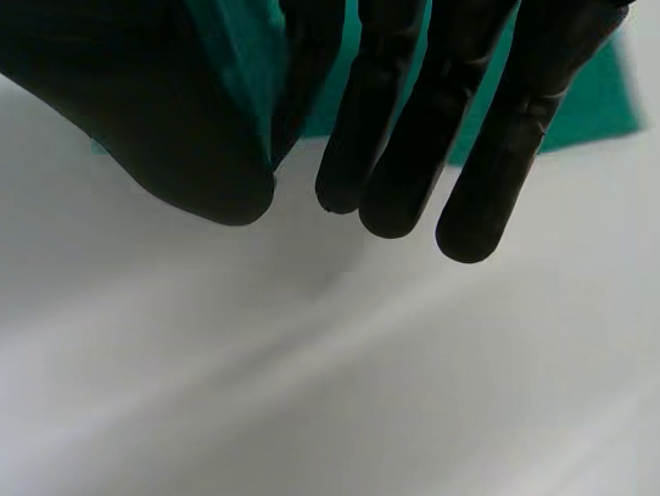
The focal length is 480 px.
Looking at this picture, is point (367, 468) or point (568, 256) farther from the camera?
point (568, 256)

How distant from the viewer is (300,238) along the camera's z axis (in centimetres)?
19.8

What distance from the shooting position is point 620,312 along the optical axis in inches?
11.14

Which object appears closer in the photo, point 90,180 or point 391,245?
point 90,180

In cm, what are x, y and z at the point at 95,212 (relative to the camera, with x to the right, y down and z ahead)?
(-8.4, -1.3, 16.9)

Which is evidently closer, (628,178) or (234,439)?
(234,439)

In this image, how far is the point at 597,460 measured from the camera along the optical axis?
0.271m

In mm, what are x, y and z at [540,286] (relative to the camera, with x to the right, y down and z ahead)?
(111, 21, 256)

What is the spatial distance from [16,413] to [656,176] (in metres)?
0.356

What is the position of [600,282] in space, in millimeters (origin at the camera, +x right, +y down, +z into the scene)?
(155, 20, 276)

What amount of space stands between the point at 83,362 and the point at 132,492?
52 mm

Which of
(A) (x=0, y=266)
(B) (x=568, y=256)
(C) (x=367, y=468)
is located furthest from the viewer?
(B) (x=568, y=256)

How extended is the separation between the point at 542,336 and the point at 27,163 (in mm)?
247

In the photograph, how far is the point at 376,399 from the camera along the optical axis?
0.699 feet

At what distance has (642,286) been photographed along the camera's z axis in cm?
29.2

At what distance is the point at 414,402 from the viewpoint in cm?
22.1

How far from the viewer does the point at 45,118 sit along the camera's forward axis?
0.162 meters

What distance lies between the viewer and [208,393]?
0.185 m

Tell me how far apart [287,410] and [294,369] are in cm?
1.7

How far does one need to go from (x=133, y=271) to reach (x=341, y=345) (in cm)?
9.0

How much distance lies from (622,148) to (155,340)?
280mm

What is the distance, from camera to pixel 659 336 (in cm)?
29.8

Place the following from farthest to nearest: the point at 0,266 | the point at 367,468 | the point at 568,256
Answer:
the point at 568,256 → the point at 367,468 → the point at 0,266
